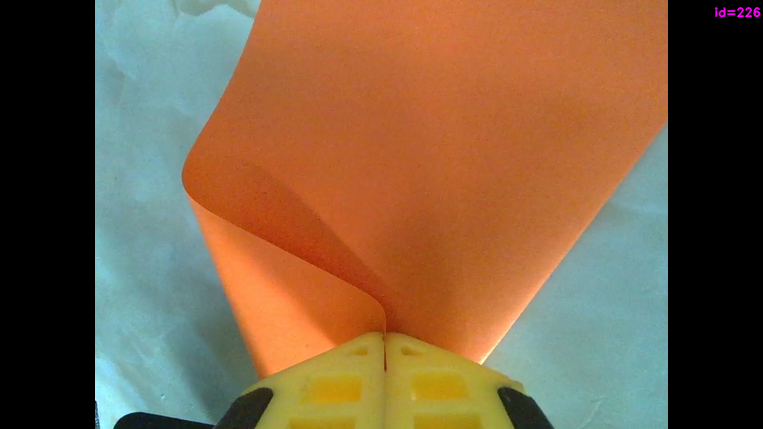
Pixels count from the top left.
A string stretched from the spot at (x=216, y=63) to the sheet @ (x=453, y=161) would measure 0.078 meters.
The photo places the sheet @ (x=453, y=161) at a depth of 0.079 meters.
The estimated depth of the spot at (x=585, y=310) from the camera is 0.073 meters.
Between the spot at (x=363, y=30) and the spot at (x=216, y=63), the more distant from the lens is the spot at (x=216, y=63).
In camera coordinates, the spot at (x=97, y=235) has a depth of 0.144 meters.
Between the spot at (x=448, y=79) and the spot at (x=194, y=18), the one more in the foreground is the spot at (x=448, y=79).
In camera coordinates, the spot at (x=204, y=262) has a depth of 0.119 meters.
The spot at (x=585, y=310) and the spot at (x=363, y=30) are 0.079 meters apart.
